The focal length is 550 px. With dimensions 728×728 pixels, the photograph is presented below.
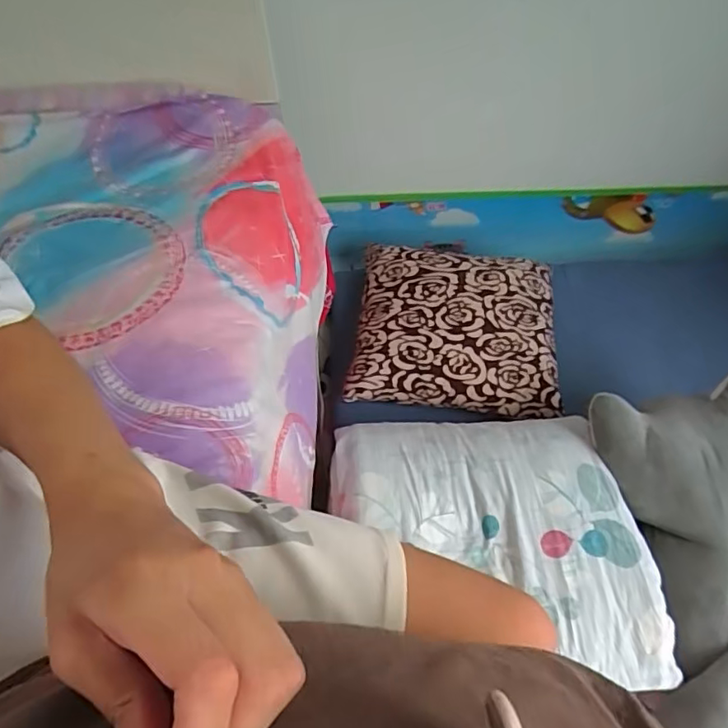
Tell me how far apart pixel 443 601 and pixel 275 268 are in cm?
52.0

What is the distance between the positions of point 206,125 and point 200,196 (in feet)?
0.46

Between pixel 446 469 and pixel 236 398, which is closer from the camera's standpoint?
pixel 236 398

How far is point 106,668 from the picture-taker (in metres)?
0.21

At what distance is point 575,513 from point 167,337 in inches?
24.80

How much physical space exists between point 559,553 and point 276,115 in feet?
2.63

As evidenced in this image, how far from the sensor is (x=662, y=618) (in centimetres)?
75.8

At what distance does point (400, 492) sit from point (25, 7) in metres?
1.01

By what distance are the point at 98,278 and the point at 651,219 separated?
1.20m

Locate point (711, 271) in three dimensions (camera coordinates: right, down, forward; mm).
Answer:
(786, -209, 1250)

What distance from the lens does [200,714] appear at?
17.6cm

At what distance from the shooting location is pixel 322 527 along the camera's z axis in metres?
0.50

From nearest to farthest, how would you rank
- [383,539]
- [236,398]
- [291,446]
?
[383,539]
[236,398]
[291,446]

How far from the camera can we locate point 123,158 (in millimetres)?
859

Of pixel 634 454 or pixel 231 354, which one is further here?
pixel 634 454

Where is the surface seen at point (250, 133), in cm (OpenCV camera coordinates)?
(-17.2, -35.1, 84.2)

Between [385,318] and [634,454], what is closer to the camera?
[634,454]

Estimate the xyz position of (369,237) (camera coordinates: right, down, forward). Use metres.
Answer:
(0.013, -0.314, 1.373)

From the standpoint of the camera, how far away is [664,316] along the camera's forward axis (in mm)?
1246

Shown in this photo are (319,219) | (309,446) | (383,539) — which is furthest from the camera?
(319,219)

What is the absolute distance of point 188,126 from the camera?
2.800 feet

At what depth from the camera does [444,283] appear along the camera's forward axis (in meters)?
1.12

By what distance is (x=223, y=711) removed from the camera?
0.587ft
